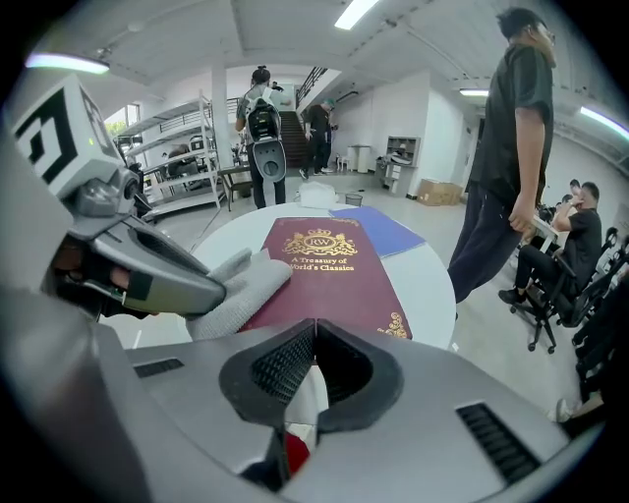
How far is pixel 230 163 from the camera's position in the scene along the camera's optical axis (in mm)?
2359

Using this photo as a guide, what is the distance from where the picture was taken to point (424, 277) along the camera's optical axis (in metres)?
0.212

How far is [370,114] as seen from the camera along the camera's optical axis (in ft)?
9.769

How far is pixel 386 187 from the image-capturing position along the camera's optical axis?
3.204 m

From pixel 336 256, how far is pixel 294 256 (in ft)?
0.173

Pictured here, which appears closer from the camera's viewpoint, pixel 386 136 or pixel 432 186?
pixel 432 186

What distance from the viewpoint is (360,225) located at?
25.2 cm

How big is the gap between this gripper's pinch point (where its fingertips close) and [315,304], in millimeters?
25

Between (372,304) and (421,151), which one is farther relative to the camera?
(421,151)

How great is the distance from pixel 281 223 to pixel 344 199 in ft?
7.917

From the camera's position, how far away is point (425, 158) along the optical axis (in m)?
2.276

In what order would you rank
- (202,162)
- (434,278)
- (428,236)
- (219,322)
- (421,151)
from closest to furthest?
(219,322), (434,278), (428,236), (421,151), (202,162)

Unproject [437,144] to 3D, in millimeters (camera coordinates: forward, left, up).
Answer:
(2149, -2459, 2063)

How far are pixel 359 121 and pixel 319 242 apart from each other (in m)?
4.892

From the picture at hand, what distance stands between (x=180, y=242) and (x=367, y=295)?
2191mm

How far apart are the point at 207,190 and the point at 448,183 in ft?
16.091

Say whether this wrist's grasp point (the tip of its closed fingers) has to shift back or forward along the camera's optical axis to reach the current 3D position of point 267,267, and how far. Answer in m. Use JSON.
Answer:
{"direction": "forward", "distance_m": 0.031}

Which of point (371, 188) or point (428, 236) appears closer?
point (428, 236)

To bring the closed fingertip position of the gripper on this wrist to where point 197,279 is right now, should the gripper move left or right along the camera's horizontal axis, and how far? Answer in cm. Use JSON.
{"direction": "left", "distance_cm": 7.8}

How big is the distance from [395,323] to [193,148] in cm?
316.7

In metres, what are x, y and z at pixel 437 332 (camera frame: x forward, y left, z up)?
(0.136, -0.148, -0.104)

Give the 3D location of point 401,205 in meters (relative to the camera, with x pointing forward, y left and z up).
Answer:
(2.400, -1.524, 0.735)

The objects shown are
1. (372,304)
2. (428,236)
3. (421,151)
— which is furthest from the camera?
(421,151)

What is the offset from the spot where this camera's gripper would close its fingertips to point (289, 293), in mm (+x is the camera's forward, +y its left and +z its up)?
(32, 19, 8)

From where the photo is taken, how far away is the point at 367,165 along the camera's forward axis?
3.524m

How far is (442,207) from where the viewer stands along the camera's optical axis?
8.091ft

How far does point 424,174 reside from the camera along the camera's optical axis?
2.456 metres
